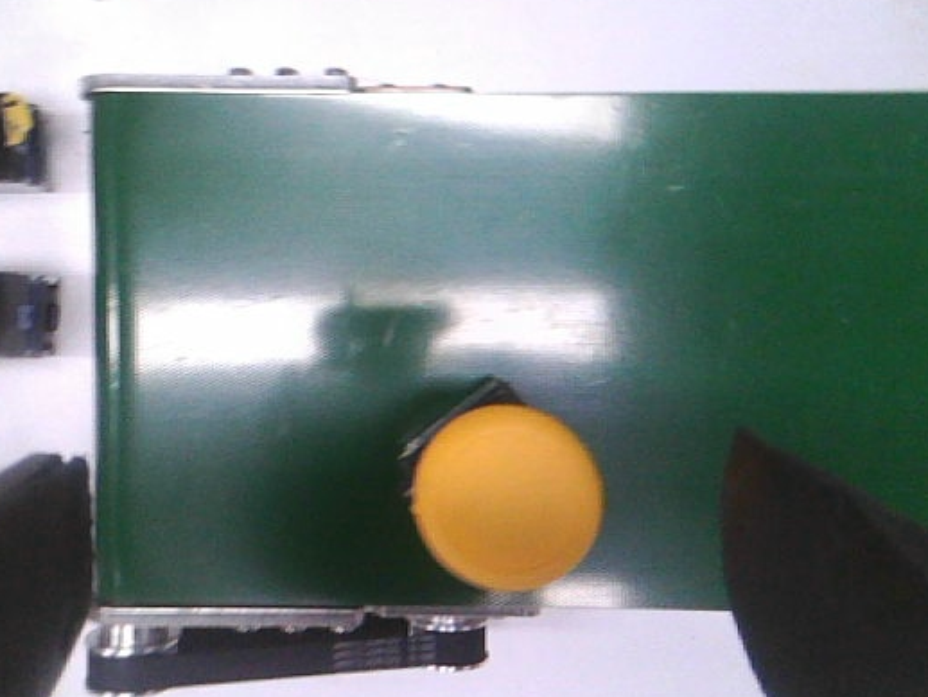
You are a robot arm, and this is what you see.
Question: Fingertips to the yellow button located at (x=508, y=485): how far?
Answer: about 5.5 cm

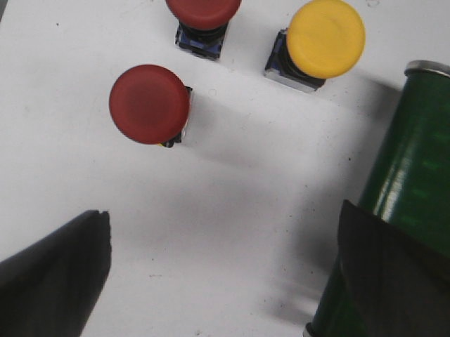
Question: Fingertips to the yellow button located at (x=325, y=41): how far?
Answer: about 11.3 cm

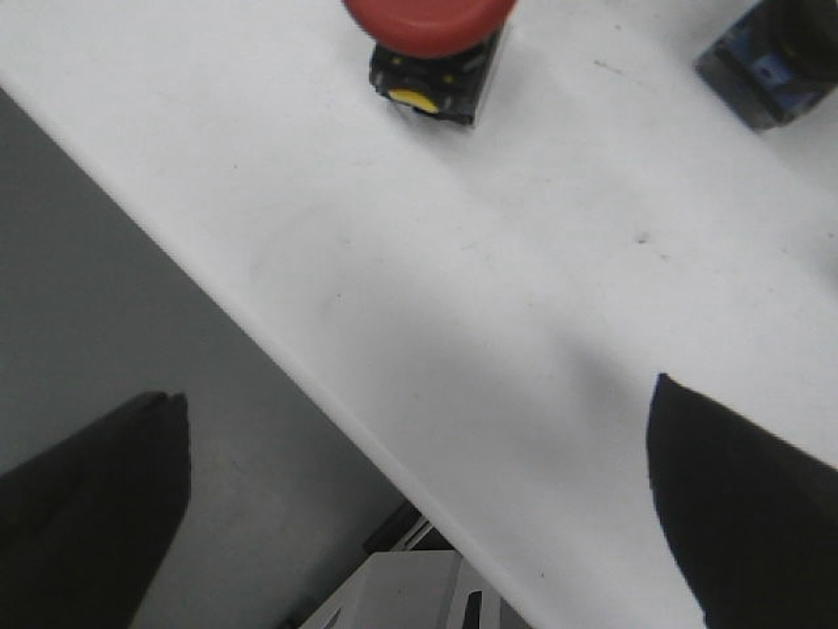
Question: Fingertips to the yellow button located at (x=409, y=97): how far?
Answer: about 9.4 cm

